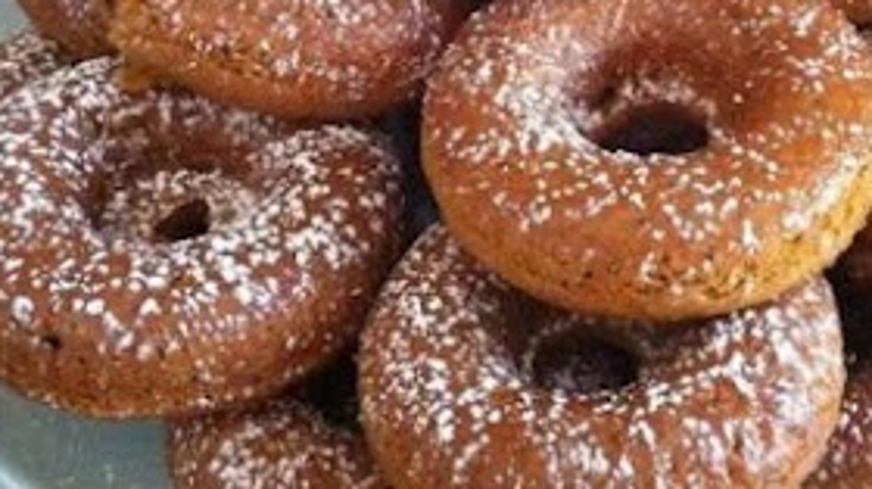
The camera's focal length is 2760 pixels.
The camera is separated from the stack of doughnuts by 49.3 cm.
